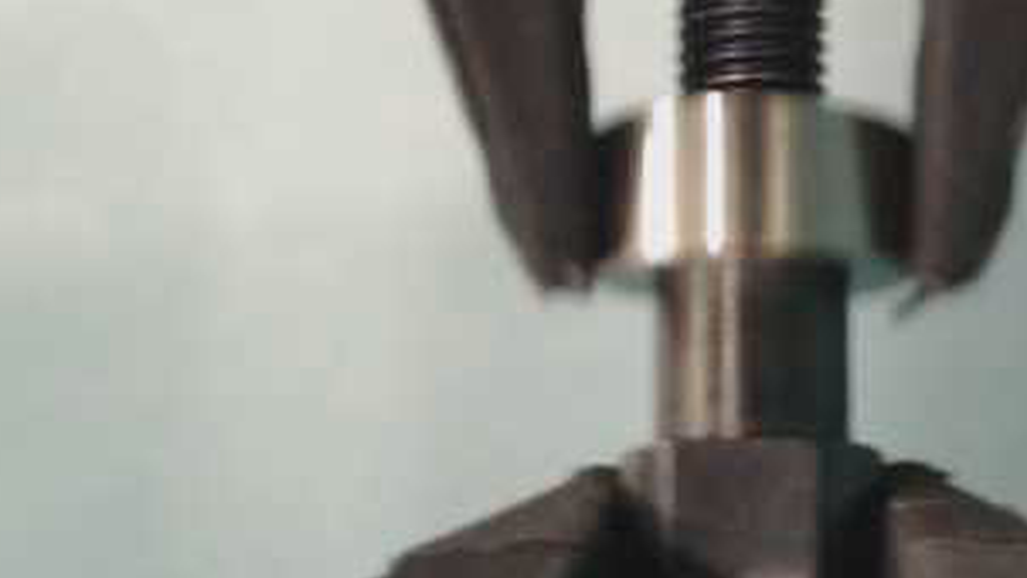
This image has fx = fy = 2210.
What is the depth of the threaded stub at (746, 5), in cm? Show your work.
True size ~ 1.0 cm
Edge pixels: (681, 5), (821, 5)
Apparent size = 821 - 681 = 140 px
Distance from the camera = focal length * true size / apparent size = 2210 * 1.0 / 140 = 15.8 cm
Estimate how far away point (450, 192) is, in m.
0.290
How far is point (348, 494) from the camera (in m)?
0.265
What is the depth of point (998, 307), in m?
0.268
